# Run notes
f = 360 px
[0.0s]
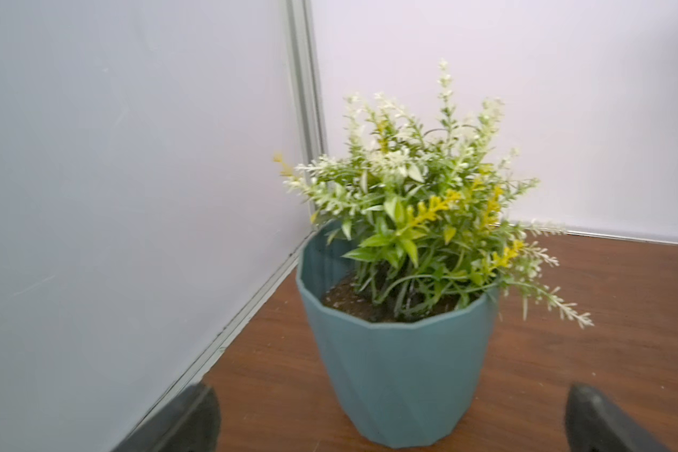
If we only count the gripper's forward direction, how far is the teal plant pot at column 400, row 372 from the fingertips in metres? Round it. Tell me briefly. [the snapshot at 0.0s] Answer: Approximately 0.07 metres.
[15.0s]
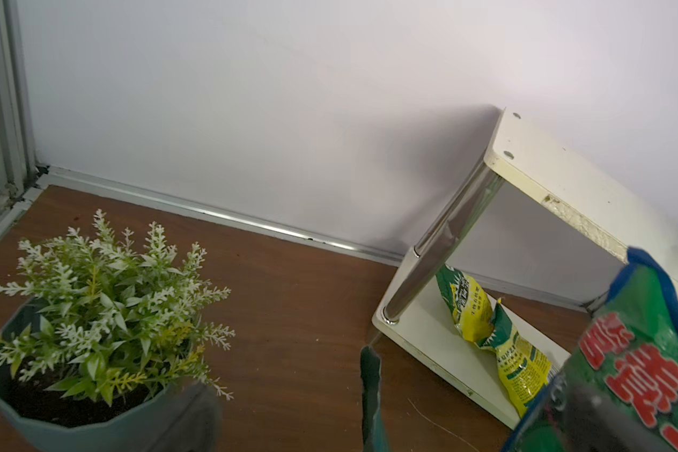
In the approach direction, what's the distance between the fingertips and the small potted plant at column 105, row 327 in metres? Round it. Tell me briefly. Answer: The small potted plant at column 105, row 327 is 0.12 metres ahead.
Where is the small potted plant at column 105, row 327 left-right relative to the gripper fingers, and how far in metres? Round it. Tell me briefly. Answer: Best guess: 0.20 metres left.
